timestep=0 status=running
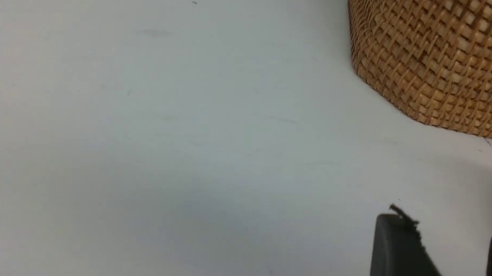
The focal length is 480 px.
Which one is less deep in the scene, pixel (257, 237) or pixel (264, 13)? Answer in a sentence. That would be pixel (257, 237).
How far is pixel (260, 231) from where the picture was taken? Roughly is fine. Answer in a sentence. That's 9 in.
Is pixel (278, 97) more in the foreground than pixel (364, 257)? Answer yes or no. no
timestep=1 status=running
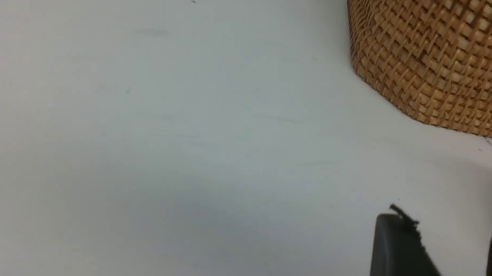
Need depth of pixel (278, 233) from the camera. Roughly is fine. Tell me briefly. Roughly 9 in.
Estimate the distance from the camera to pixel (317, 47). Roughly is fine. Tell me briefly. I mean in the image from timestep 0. Roughly 14 in from the viewpoint.
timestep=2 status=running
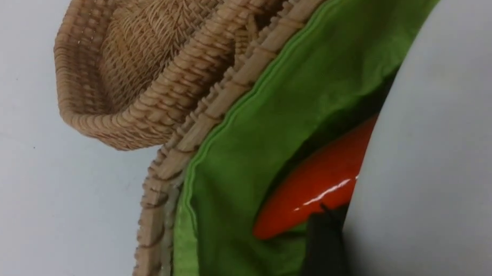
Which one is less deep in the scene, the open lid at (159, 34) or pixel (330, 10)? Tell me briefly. Pixel (330, 10), it seems.
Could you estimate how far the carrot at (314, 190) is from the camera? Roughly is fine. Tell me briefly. Maybe 8 in.
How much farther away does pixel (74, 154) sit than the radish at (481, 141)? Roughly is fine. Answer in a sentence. It's 12 in farther away.
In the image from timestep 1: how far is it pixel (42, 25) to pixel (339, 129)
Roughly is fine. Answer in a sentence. The distance is about 7 in.
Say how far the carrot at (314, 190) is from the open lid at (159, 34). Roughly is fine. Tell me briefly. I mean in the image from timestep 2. 5 in
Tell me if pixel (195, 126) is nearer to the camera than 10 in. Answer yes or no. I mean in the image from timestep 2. yes
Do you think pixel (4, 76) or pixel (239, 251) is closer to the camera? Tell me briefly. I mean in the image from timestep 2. Closer: pixel (239, 251)
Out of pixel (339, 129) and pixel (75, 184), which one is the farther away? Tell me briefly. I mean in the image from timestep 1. Pixel (339, 129).
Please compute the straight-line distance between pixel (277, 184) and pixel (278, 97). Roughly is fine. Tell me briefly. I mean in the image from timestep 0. Estimated: 3 in.
